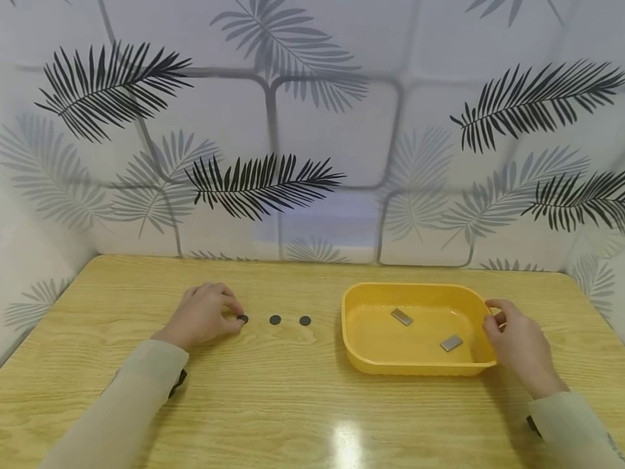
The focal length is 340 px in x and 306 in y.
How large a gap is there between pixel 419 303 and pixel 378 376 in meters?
0.164

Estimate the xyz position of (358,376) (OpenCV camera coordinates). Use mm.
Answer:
(71, 241, 511)

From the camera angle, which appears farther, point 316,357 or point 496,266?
point 496,266

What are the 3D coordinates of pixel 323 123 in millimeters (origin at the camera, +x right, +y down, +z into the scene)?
(18, -188, 517)

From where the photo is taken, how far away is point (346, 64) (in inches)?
18.01

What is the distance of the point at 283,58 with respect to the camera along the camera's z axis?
1.501 ft

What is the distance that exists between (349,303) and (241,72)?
17.27 inches

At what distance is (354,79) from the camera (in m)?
0.473

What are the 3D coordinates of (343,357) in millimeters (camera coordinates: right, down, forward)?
(50, 218, 534)

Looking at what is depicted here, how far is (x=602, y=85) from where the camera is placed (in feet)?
1.444

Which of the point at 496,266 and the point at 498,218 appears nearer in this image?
the point at 498,218

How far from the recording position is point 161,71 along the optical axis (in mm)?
473

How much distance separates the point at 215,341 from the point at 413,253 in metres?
0.408

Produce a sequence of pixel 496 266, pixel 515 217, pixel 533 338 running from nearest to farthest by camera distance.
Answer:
pixel 533 338 < pixel 515 217 < pixel 496 266

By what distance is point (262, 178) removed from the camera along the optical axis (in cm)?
59.0

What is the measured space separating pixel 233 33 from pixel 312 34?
0.330 feet

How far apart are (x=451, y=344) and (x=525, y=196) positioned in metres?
0.318

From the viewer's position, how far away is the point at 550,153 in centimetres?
51.6

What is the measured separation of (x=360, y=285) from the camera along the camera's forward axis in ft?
1.991

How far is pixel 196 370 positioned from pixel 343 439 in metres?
0.241

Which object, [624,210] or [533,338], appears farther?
[624,210]

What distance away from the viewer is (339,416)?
18.32 inches

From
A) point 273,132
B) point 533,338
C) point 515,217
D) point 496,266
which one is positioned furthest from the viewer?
point 496,266
